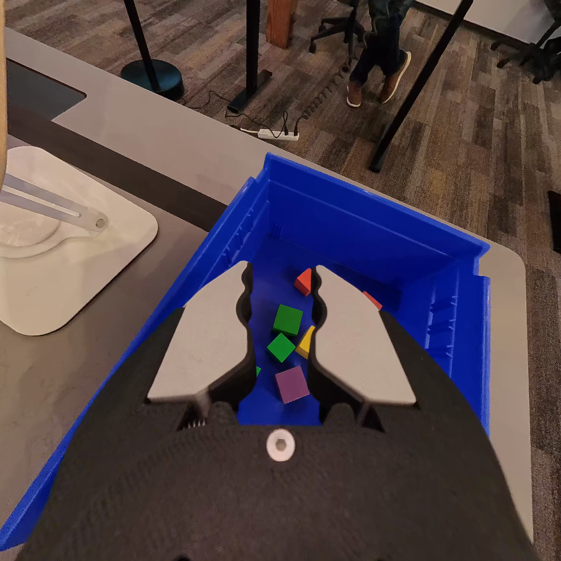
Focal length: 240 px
Is pixel column 506, row 327 further away from the camera than pixel column 61, row 384? (Y/N)
Y.

How far does pixel column 181, row 353 lie from the point of view of this shot? Use mm. Tell me briefly.
Pixel column 181, row 353 is at a depth of 75 millimetres.

Which is at a greater distance from the camera, pixel column 517, row 338 or pixel column 277, row 84? Answer in a sentence.
Of pixel column 517, row 338 and pixel column 277, row 84, the camera is farther from pixel column 277, row 84.

